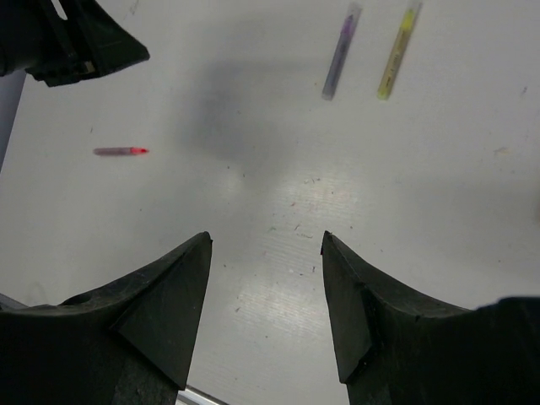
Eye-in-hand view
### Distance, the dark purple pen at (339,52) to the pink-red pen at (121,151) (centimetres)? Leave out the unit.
34.9

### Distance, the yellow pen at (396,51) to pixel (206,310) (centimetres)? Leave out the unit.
38.6

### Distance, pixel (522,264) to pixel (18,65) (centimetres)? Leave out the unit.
46.9

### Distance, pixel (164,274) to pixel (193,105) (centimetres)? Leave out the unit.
41.8

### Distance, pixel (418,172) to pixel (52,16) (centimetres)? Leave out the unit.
36.1

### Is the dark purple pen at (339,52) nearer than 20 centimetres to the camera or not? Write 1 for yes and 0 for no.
0

